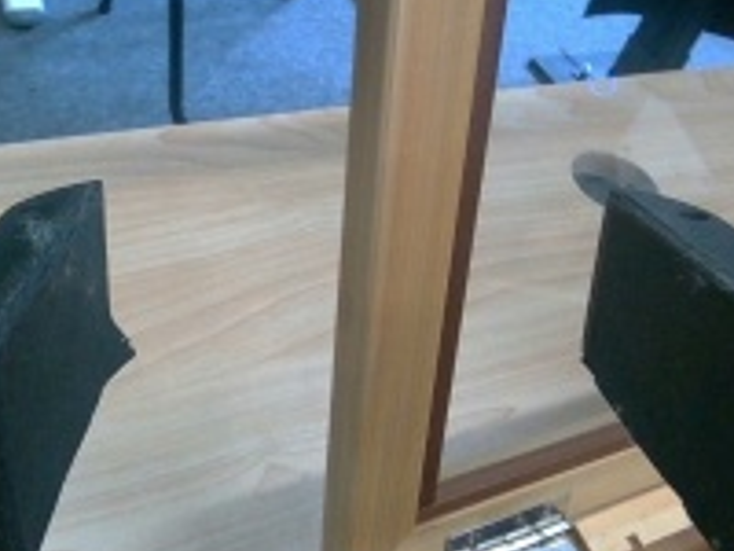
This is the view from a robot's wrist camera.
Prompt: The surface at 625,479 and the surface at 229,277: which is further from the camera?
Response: the surface at 229,277

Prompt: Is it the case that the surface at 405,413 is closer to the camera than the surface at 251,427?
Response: yes

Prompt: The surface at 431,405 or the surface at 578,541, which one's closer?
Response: the surface at 431,405

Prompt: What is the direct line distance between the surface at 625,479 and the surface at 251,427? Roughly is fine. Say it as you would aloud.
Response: thirteen centimetres

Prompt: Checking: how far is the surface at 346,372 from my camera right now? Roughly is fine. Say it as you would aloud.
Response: sixteen centimetres

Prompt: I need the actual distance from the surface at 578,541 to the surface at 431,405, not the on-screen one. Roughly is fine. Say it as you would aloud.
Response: seven centimetres

